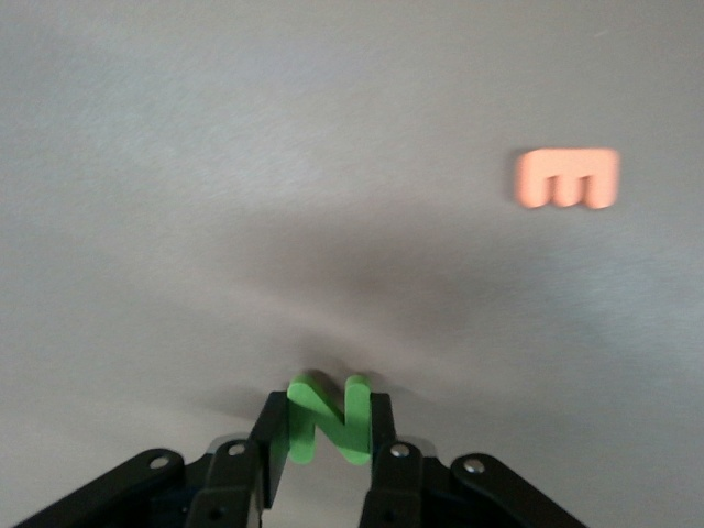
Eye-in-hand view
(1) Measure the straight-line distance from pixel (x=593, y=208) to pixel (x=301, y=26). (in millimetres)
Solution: 125 mm
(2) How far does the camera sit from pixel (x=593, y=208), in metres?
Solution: 0.158 m
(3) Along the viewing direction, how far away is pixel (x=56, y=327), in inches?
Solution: 6.5 in
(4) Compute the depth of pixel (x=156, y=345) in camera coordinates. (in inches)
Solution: 6.5 in
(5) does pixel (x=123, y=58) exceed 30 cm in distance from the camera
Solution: No
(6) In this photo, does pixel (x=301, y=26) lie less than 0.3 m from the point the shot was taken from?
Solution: Yes
